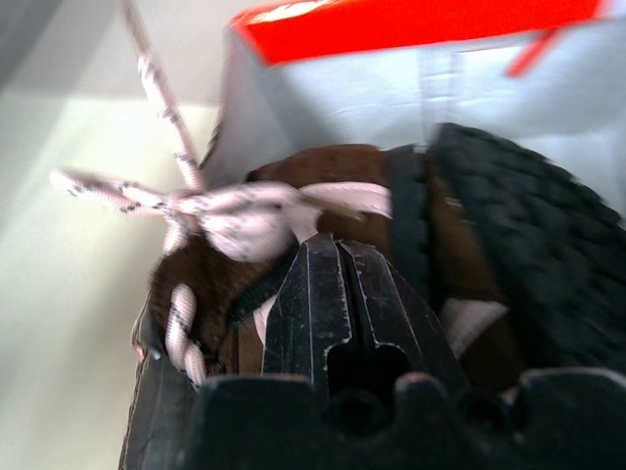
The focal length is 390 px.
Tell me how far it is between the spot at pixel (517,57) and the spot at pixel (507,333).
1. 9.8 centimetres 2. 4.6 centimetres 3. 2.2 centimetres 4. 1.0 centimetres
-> 1
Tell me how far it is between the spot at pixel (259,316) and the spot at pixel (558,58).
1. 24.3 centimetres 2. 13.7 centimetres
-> 2
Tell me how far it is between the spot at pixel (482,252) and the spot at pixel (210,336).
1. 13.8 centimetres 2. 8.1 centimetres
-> 2
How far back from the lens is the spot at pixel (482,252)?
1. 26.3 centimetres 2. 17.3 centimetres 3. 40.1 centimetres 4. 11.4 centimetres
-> 4
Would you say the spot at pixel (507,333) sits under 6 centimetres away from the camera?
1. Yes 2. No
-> 2
